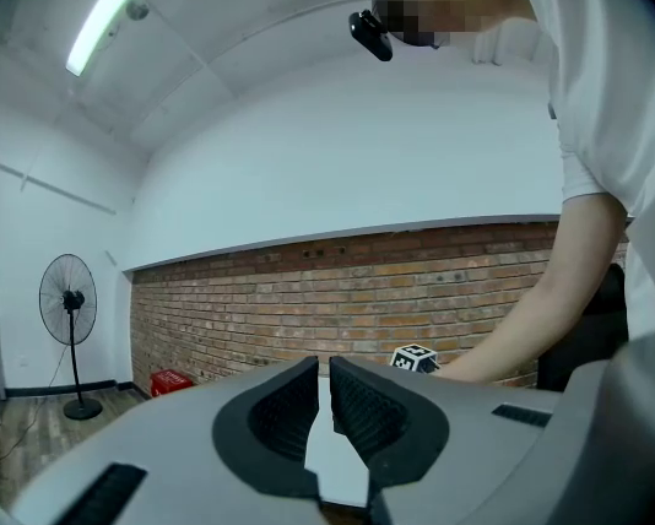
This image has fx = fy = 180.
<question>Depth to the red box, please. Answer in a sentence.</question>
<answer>The camera sees the red box at a depth of 89.9 centimetres.</answer>
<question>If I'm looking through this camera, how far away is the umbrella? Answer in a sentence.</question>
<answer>The camera can't see the umbrella from here.</answer>
